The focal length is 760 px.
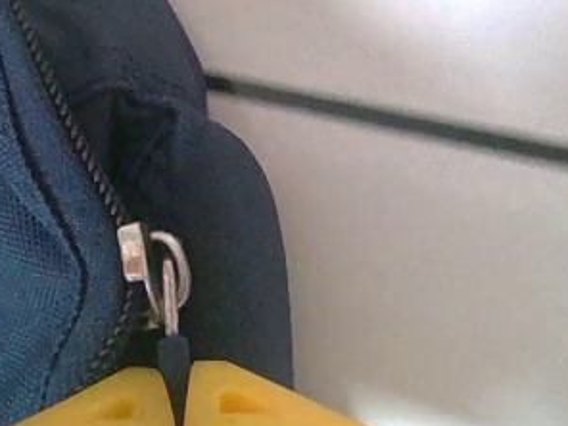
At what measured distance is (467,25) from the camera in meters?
0.137

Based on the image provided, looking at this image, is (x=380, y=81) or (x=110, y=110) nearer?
(x=110, y=110)

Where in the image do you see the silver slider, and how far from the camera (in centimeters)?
(148, 258), 10.0 centimeters

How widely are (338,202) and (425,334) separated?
0.026 metres

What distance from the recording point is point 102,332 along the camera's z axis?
101 mm

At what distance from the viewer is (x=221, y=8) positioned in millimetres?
146

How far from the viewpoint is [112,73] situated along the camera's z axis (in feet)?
0.375

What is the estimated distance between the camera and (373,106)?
0.456ft

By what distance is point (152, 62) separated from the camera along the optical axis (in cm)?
12.1

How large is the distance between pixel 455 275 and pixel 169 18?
66mm

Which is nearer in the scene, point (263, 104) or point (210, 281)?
point (210, 281)

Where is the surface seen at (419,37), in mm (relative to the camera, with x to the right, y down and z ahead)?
(24, -32, 138)

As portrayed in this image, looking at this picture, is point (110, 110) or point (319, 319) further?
point (319, 319)

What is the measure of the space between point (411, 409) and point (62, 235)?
0.213 feet

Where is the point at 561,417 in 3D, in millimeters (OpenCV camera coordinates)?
(42, 31, 129)

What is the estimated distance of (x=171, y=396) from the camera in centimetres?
8.3

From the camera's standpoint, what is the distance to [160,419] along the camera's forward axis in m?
0.078
